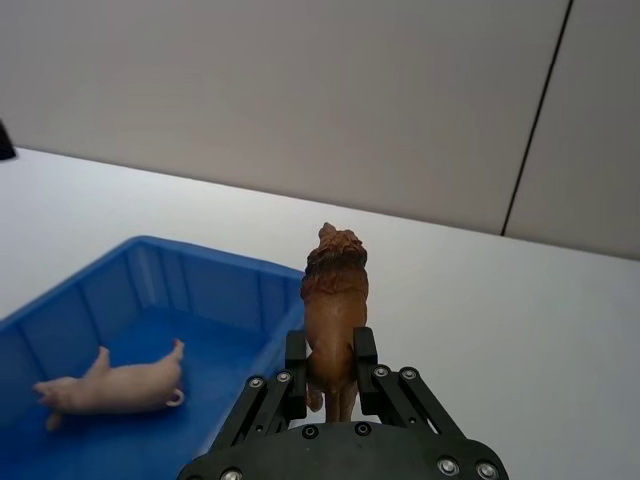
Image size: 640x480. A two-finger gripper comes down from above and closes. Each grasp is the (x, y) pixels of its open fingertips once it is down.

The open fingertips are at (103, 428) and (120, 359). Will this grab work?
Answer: Yes

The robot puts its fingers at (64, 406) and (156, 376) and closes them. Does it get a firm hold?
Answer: No

